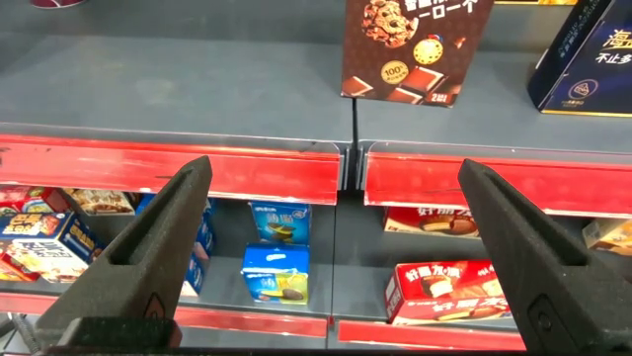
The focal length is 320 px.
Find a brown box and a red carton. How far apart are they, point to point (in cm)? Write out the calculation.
Brown box: at (411, 38), depth ≈ 21.5 cm
Red carton: at (439, 292), depth ≈ 45.9 cm
Offset across the image ≈ 28.1 cm
Depth offset = 45.9 - 21.5 = 24.4 cm
Total distance = √(offset across the image² + depth offset²) = √(28.1² + 24.4²) = 37.2 cm
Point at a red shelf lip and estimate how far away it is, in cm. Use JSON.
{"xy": [356, 331], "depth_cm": 55.2}
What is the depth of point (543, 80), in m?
0.242
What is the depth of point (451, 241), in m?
0.622
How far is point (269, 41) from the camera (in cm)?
32.5
